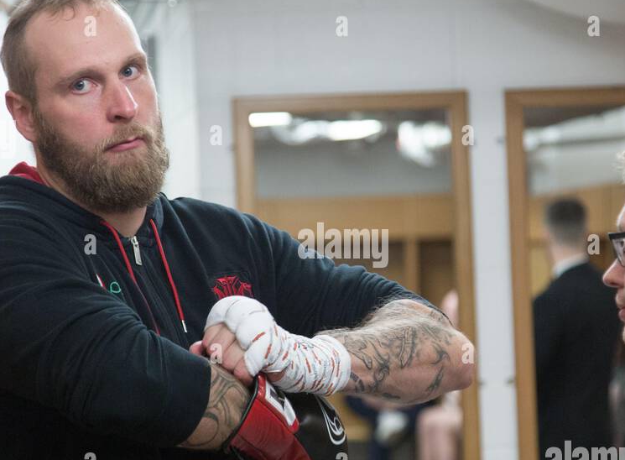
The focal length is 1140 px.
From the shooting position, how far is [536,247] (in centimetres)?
868

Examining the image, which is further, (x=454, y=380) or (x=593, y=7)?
(x=593, y=7)

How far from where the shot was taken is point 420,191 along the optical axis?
877 centimetres

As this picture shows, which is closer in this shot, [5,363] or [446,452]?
[5,363]

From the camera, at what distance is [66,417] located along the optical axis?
145 centimetres

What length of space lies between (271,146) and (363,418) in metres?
2.35

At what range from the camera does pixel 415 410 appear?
739 cm

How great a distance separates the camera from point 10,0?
13.9 feet

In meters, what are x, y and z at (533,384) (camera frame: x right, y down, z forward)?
(0.89, 0.62, 4.52)

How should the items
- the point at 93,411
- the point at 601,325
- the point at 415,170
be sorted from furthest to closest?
the point at 415,170, the point at 601,325, the point at 93,411

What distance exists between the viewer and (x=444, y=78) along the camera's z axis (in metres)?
4.58

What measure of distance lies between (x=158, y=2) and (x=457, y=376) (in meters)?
3.10

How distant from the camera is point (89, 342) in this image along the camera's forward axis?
4.44 ft

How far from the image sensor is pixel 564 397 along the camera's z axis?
4410 millimetres

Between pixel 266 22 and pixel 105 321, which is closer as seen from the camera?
pixel 105 321

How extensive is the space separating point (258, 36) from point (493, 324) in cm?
147

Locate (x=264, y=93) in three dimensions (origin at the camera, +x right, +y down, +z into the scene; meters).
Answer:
(-0.19, -0.54, 4.51)

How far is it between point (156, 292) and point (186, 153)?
2.90 m

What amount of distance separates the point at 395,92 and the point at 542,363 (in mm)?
1214

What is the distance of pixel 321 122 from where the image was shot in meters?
8.33

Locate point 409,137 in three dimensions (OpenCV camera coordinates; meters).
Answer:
(0.75, -0.71, 8.79)

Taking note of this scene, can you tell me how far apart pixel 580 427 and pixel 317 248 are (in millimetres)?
1357

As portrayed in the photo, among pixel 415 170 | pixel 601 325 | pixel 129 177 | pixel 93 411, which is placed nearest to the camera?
pixel 93 411
